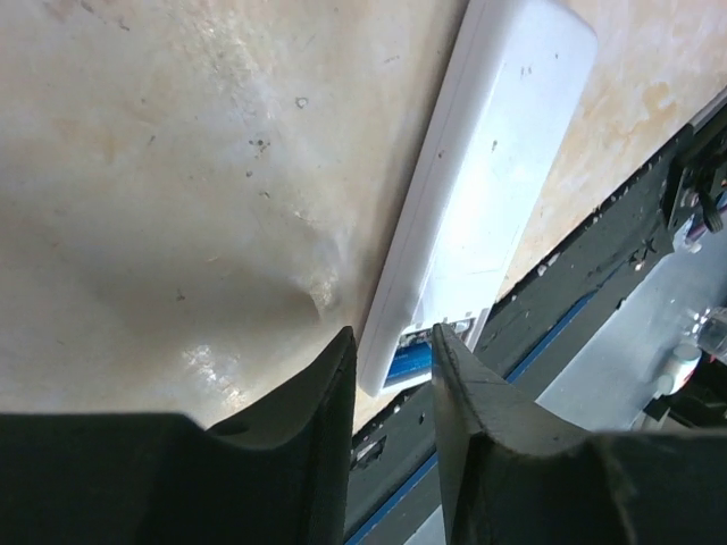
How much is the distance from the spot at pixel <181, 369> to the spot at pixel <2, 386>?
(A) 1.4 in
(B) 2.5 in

A

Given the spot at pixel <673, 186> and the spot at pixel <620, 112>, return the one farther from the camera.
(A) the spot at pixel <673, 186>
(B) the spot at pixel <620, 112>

A

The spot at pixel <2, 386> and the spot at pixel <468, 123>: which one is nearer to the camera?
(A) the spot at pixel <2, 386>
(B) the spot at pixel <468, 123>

A

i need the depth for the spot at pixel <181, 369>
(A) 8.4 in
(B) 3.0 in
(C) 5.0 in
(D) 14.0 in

C

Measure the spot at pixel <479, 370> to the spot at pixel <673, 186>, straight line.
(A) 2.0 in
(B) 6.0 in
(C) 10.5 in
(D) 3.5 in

C

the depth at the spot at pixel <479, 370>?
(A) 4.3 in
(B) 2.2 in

A

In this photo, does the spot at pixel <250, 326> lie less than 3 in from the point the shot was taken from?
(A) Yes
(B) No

B

